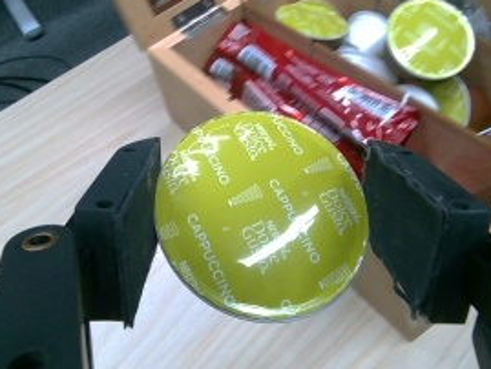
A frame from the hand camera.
(1) how wide would u say the round yellow-lidded capsule at pixel (260, 207) is
Solution: 45 mm
